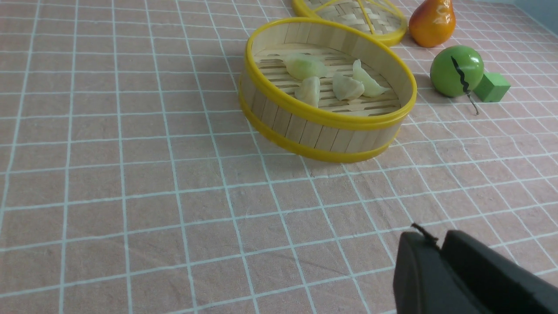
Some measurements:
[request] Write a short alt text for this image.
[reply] A robot gripper's view of a yellow-rimmed steamer basket holding pale dumpling-like pieces on a tiled surface.
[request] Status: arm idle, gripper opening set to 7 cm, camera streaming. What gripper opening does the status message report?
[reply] 7 cm
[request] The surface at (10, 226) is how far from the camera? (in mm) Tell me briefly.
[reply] I'd say 324 mm.
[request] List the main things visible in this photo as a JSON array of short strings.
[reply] ["round steamer basket with yellow rims", "pale dumpling-like pieces", "second yellow-rimmed basket", "orange gourd-shaped object", "round green object", "small green block", "tiled surface", "black gripper"]
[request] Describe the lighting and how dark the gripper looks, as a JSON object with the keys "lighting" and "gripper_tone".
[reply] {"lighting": "soft and fairly even", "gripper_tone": "very dark"}
